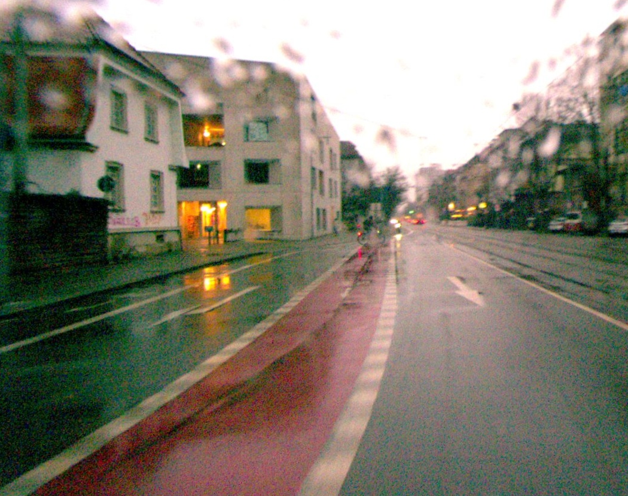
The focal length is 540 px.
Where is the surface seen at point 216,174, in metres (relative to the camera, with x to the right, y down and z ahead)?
(-6.68, -5.67, 46.22)

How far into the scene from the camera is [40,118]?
22.9m

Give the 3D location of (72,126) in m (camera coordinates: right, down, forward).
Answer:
(-7.80, -4.29, 22.61)

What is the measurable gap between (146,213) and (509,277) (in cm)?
1860

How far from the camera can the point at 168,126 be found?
99.4 ft

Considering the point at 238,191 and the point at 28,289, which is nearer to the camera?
the point at 28,289

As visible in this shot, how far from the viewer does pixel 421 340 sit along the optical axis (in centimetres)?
761

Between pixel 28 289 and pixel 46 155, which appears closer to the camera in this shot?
pixel 28 289

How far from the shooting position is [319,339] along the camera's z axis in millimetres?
8305

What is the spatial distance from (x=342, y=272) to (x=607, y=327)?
11613 mm

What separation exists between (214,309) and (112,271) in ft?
34.2

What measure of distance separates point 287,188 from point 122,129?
65.1 ft

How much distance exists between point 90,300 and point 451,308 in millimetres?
8834

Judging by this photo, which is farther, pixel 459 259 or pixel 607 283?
pixel 459 259

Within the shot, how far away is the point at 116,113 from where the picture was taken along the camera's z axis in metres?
25.8

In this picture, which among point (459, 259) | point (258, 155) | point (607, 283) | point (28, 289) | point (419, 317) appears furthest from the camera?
point (258, 155)

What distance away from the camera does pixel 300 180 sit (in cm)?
4476

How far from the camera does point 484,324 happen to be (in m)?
8.20

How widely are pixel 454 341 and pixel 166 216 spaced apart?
24.3 m

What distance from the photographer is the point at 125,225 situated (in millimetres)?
25953

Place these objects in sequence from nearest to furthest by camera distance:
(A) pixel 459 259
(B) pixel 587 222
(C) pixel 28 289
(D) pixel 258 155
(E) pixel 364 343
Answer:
(E) pixel 364 343
(C) pixel 28 289
(A) pixel 459 259
(B) pixel 587 222
(D) pixel 258 155

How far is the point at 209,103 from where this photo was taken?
45.5m

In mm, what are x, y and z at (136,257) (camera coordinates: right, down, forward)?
(-6799, 357, 26510)
